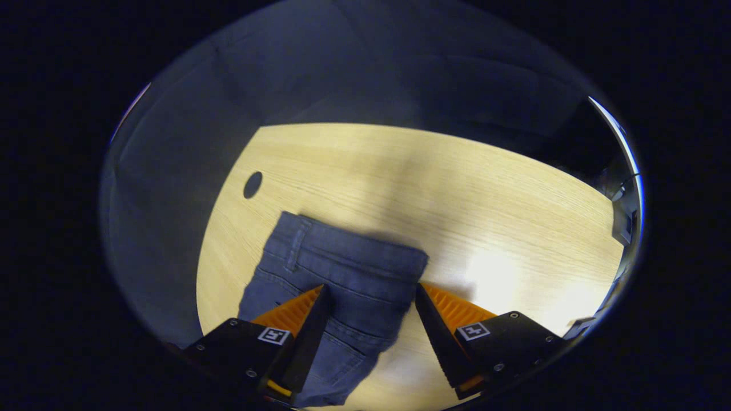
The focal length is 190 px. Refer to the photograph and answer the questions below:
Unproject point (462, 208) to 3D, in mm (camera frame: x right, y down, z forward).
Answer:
(121, -3, 208)

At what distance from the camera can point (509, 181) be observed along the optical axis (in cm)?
19.4

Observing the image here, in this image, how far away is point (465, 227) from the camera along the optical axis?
0.651ft

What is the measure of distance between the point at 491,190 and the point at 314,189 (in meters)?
0.27

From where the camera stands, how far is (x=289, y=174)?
1.095 ft

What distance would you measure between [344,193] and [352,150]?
0.09 metres

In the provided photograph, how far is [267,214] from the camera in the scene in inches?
12.57

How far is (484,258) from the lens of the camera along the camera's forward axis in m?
0.18

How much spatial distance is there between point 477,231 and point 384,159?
0.581 feet

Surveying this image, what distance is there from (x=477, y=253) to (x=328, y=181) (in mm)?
249

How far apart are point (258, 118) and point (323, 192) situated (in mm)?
374

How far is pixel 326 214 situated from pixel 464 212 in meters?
0.19

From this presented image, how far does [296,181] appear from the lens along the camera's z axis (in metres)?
0.32

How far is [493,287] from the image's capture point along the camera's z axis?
0.522ft

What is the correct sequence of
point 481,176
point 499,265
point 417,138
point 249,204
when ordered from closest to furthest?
point 499,265 < point 481,176 < point 417,138 < point 249,204

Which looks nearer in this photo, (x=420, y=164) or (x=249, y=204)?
(x=420, y=164)

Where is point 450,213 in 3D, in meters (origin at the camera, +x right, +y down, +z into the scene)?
(0.104, 0.005, 0.211)

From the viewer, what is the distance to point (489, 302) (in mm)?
154

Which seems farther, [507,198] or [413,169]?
[413,169]

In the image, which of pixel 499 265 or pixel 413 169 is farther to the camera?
pixel 413 169

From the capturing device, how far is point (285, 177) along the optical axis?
1.095 feet

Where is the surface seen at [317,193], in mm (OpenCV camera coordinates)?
(-80, -30, 290)

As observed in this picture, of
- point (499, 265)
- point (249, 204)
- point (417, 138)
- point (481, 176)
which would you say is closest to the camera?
point (499, 265)
